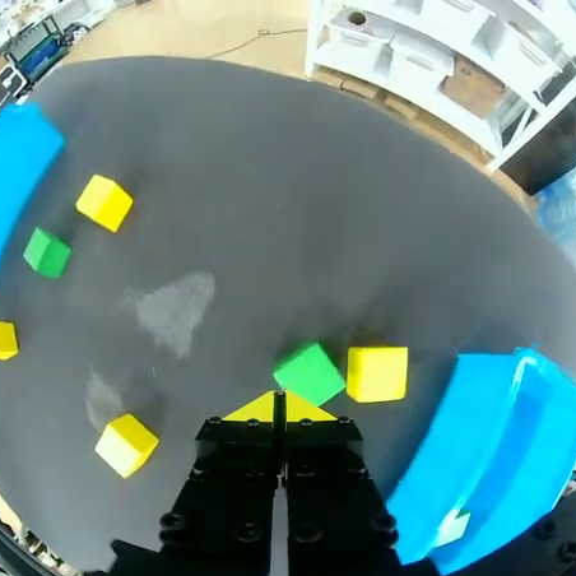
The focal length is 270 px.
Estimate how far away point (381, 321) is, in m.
0.172
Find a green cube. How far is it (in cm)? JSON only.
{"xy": [307, 372], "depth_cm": 13.7}
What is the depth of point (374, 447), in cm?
15.9
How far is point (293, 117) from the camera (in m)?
0.195
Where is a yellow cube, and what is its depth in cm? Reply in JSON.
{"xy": [377, 372], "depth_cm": 13.8}
